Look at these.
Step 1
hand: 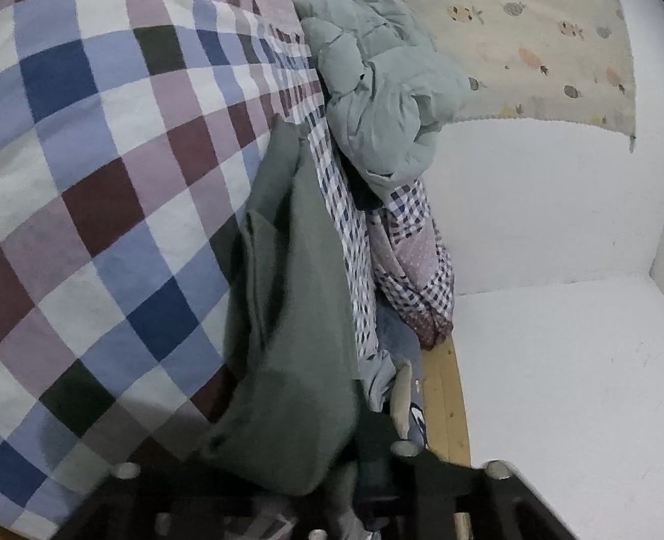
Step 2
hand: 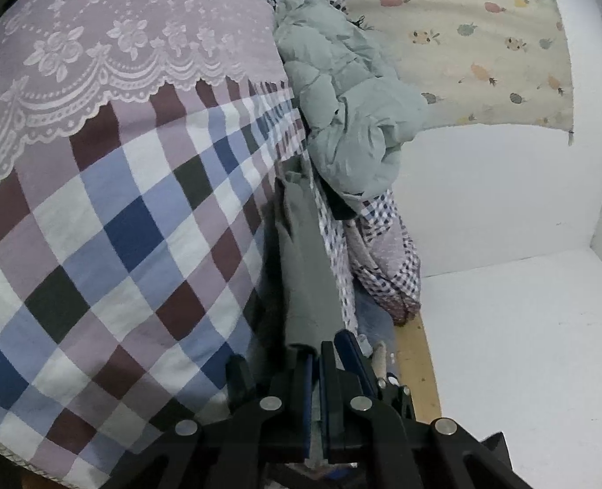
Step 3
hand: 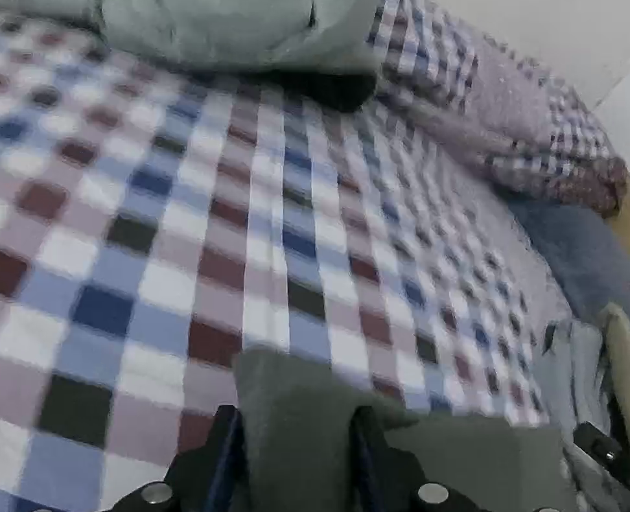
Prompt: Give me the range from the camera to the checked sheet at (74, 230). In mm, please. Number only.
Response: 158

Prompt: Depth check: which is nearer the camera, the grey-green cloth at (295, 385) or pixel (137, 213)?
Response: grey-green cloth at (295, 385)

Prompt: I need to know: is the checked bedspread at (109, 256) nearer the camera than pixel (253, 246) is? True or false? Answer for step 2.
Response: True

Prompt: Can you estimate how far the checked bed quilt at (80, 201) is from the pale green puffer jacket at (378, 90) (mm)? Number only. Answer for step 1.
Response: 581

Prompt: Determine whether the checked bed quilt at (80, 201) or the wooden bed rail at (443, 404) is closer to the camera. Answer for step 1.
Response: checked bed quilt

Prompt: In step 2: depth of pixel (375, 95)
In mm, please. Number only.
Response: 605

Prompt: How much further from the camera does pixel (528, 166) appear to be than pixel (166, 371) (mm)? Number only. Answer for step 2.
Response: 1112

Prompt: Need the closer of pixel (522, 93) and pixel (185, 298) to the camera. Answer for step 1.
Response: pixel (185, 298)

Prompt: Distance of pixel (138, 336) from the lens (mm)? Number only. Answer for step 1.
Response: 95

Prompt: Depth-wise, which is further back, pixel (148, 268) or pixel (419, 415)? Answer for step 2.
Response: pixel (419, 415)

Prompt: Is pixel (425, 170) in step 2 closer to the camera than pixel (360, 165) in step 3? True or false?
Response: False

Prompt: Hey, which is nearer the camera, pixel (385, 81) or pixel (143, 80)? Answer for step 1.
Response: pixel (143, 80)

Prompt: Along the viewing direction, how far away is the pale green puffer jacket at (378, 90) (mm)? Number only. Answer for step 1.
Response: 523

